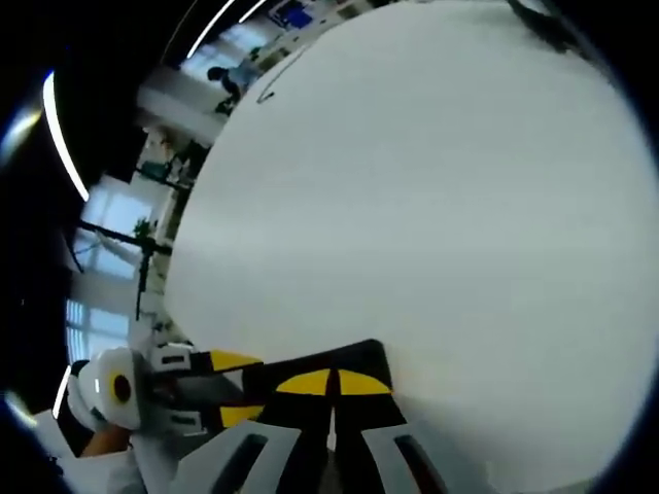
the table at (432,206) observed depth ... 13 centimeters
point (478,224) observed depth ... 11 centimeters
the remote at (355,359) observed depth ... 12 centimeters
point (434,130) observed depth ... 14 centimeters
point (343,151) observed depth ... 20 centimeters
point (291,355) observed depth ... 17 centimeters
